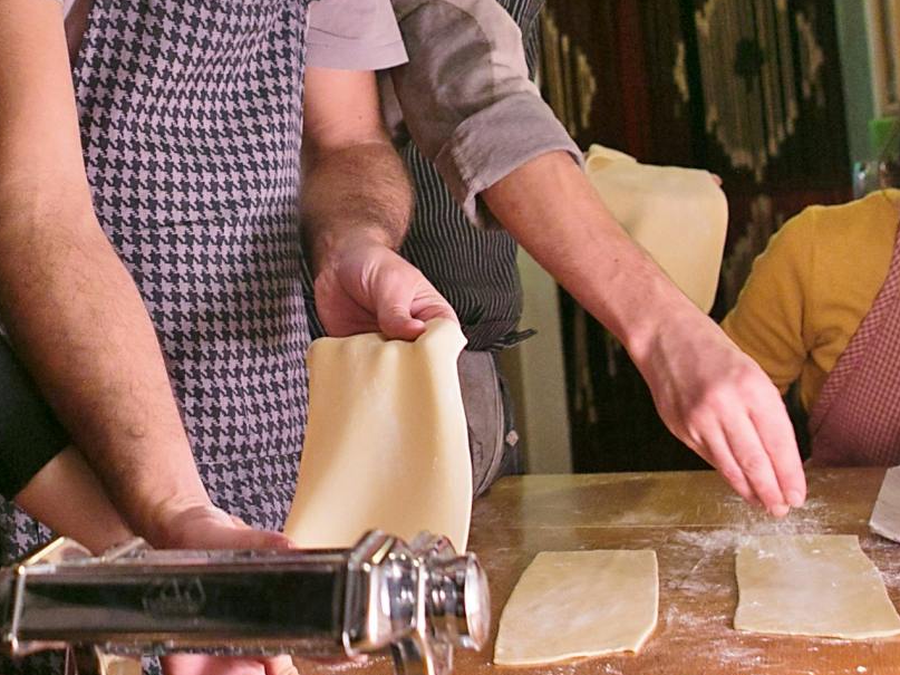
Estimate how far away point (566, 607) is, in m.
1.310
